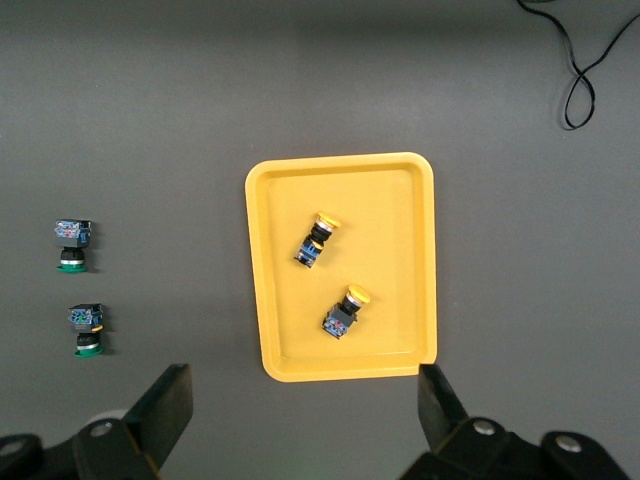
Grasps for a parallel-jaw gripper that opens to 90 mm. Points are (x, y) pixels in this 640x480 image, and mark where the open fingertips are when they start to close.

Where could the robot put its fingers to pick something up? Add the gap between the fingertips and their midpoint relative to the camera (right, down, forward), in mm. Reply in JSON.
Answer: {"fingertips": [[302, 229], [330, 247]], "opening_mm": 49, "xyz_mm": [-10, -4, 572]}

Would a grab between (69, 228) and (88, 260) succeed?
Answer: No

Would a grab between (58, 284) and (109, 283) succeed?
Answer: No

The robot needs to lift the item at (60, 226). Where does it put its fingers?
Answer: [[53, 247], [105, 246]]

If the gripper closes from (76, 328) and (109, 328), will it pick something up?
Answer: Yes

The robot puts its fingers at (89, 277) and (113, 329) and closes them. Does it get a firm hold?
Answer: No

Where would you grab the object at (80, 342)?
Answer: [[79, 301], [104, 352]]

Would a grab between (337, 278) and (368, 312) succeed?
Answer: Yes

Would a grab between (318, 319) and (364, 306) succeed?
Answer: Yes

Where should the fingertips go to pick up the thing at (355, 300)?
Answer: [[330, 297], [360, 319]]

